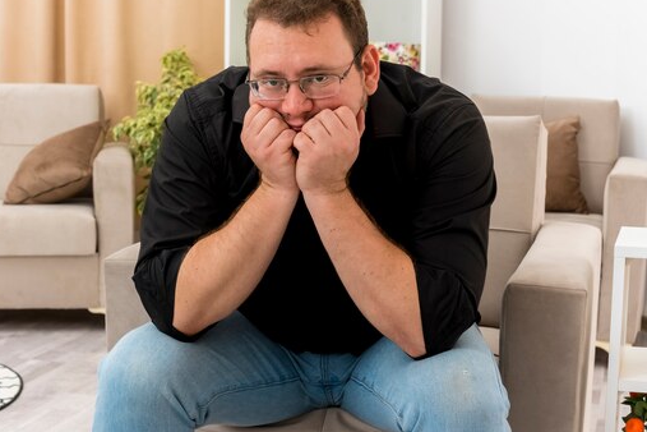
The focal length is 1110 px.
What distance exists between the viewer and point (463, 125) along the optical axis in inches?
72.0

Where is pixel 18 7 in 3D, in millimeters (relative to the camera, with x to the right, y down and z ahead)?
(-1258, -861, 4575)

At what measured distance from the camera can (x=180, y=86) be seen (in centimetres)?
431

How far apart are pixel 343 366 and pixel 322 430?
4.3 inches

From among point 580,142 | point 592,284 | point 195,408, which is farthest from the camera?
point 580,142

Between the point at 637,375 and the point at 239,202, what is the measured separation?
0.94 meters

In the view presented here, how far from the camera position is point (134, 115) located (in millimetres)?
4605

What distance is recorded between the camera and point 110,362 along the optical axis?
170 centimetres

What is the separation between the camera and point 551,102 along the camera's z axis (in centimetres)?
399

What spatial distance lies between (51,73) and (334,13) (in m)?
3.11

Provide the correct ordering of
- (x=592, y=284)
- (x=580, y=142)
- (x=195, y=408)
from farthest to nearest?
(x=580, y=142), (x=592, y=284), (x=195, y=408)

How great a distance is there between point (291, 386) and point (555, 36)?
8.97 ft

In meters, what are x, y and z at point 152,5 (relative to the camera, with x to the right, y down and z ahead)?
(-0.70, -0.86, 4.55)

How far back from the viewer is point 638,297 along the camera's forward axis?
3.58 meters

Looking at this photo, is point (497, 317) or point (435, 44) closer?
point (497, 317)

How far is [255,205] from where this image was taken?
1.72 meters

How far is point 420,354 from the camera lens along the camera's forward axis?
1694mm

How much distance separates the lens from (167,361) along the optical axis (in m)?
1.70

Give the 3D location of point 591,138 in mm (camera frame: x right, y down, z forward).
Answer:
(948, -273, 3909)

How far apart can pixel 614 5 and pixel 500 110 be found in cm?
56

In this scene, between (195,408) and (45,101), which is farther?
(45,101)

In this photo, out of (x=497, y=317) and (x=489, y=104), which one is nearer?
(x=497, y=317)

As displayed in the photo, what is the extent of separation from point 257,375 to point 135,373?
0.22 metres
